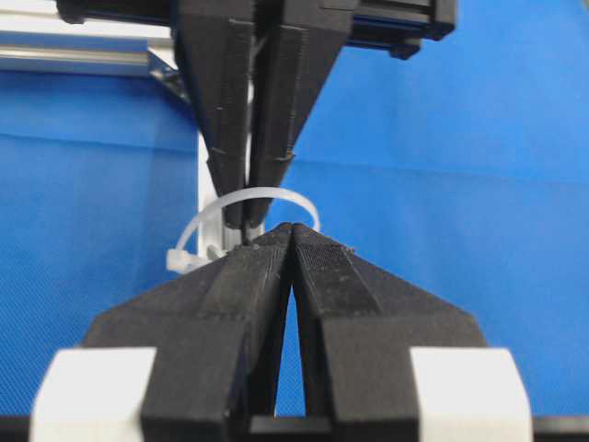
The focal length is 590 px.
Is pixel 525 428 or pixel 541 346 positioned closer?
pixel 525 428

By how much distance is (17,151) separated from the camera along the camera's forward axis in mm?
292

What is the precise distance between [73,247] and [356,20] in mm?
158

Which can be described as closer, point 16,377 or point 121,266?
point 16,377

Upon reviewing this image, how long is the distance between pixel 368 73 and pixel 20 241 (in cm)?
23.1

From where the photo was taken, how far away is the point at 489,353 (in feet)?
0.223

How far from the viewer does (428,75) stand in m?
0.386

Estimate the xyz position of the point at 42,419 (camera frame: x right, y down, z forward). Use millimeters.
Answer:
(-25, 21, 61)

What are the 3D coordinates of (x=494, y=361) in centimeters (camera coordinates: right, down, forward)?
(2.4, 1.6, 6.7)

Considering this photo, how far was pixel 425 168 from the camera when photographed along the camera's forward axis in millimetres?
331

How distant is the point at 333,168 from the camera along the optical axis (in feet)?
1.050

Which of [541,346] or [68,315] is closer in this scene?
[68,315]

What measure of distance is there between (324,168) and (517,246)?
110mm

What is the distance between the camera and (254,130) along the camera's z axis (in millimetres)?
192

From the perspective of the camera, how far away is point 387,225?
30.1 cm

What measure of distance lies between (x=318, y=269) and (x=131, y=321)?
0.041m

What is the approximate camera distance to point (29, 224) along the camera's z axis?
0.879 ft

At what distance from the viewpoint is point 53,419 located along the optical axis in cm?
6.1

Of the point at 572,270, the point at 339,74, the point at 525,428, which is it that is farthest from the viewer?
the point at 339,74

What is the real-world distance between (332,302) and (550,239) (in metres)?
0.264

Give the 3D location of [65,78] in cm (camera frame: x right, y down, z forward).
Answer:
(-12.3, -7.8, 33.0)

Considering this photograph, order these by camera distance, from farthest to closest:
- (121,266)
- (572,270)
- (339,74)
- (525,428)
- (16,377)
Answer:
(339,74)
(572,270)
(121,266)
(16,377)
(525,428)

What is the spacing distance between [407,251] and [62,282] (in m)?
0.163
